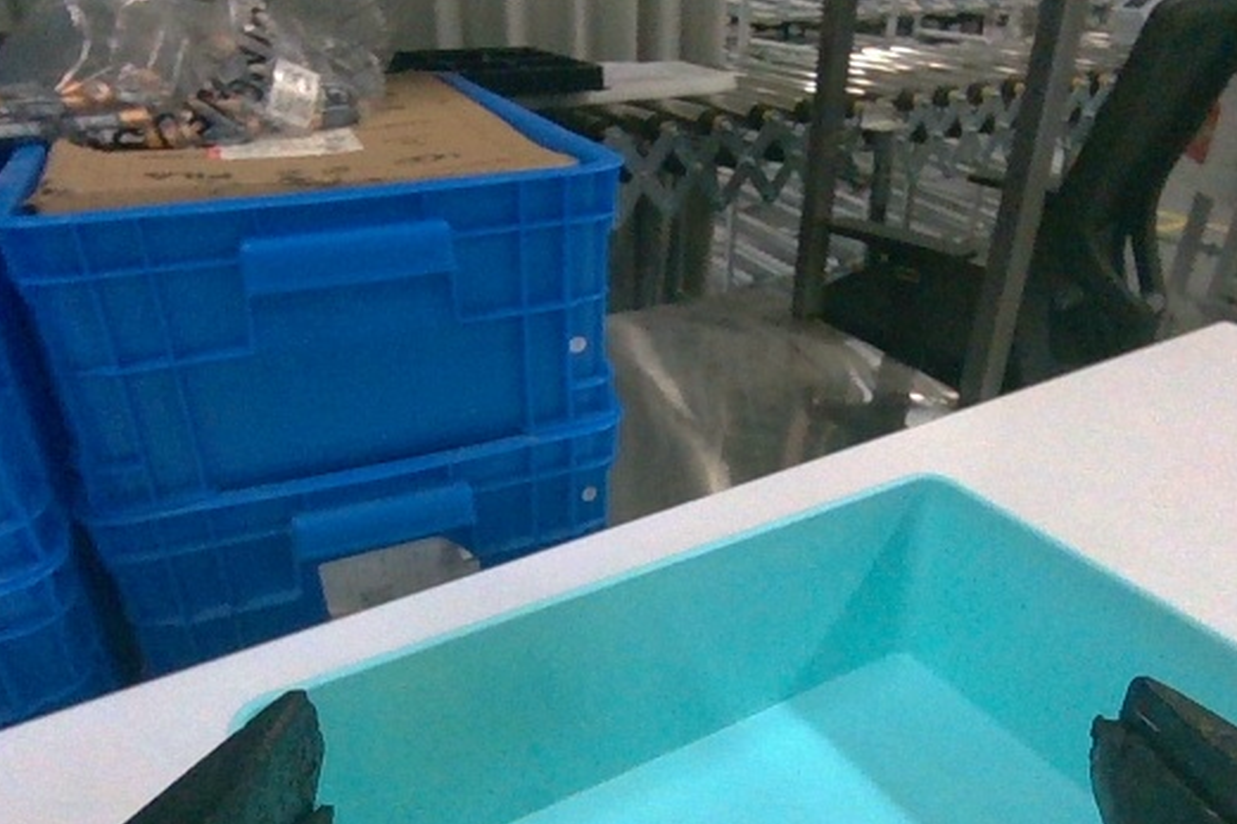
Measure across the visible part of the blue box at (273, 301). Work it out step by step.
Actual span ≈ 29.8 cm
Edge pixels: (41, 337), (607, 251)
Apparent span = √((607 − 41)² + (337 − 251)²) = 572 px
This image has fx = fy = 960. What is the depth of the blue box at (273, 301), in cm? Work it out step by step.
Depth = focal length × actual span / apparent span = 960 × 29.8 / 572 = 50.0 cm
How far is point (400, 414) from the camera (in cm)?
55.4
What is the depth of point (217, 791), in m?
0.081
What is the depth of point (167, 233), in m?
0.457
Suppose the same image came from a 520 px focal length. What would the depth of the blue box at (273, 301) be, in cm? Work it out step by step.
Depth = focal length × actual span / apparent span = 520 × 29.8 / 572 = 27.1 cm
